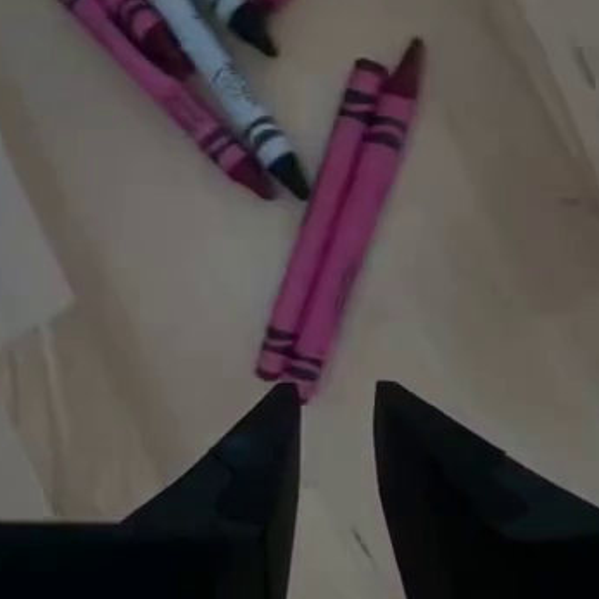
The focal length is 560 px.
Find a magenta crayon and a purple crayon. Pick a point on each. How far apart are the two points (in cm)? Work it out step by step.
Magenta crayon: pixel (368, 75), depth ≈ 13.1 cm
Purple crayon: pixel (384, 138), depth ≈ 13.1 cm
Offset across the image ≈ 1.5 cm
Depth offset = 13.1 - 13.1 = 0.0 cm
Total distance = √(offset across the image² + depth offset²) = √(1.5² + 0.0²) = 1.5 cm
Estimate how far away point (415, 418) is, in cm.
8.7
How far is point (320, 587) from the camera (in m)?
0.158
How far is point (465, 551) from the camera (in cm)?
6.8
